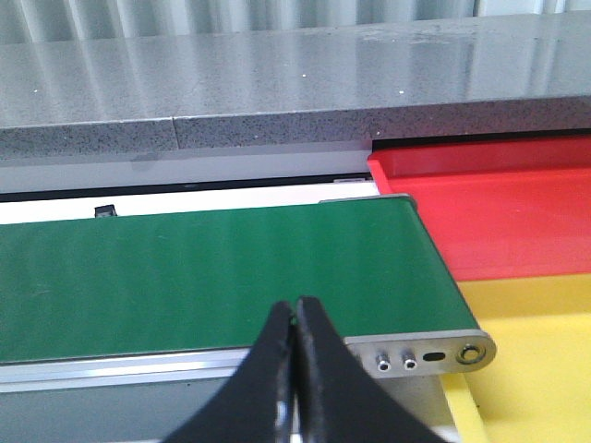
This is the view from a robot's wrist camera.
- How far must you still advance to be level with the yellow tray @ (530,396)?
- That'd be 12.6 cm.
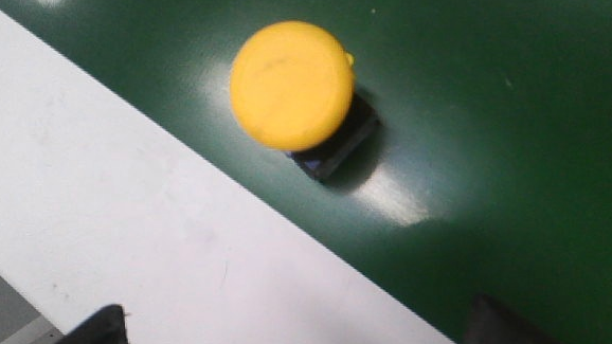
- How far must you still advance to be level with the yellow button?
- That'd be 5.5 cm.
